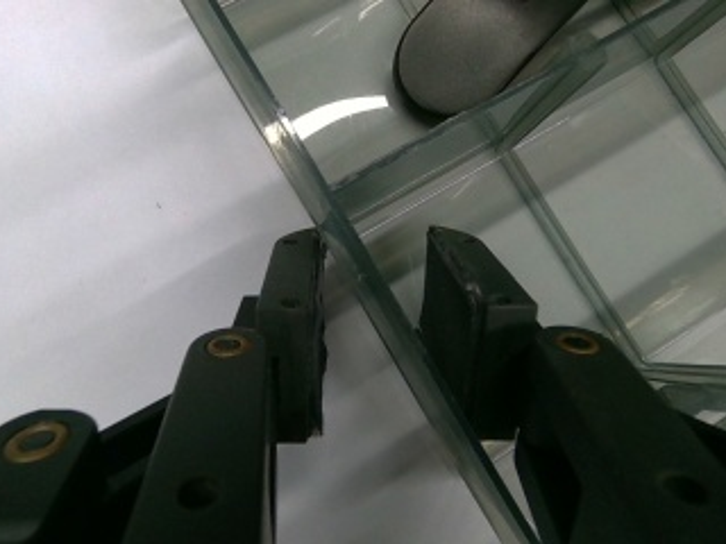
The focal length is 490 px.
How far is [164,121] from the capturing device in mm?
113

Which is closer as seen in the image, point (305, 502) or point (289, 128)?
point (289, 128)

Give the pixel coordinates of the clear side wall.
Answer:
[341, 227]

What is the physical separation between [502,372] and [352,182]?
3.7 centimetres

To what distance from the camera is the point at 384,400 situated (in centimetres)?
11.0

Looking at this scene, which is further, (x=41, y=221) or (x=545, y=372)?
(x=41, y=221)

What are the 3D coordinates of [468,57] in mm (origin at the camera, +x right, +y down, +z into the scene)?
(23, -48, 110)

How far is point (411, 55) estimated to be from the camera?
110 mm

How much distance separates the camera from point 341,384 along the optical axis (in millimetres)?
110

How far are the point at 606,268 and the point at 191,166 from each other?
10.0cm

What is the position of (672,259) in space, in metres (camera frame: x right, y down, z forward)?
(0.075, -0.003, 0.121)

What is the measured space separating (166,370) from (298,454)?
3.4 cm

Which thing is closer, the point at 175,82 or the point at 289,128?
the point at 289,128

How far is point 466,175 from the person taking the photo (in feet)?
0.384

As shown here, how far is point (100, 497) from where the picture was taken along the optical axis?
0.195 feet

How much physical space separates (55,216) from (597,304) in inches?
4.97

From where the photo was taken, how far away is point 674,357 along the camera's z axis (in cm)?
11.8

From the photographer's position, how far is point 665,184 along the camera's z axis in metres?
0.123
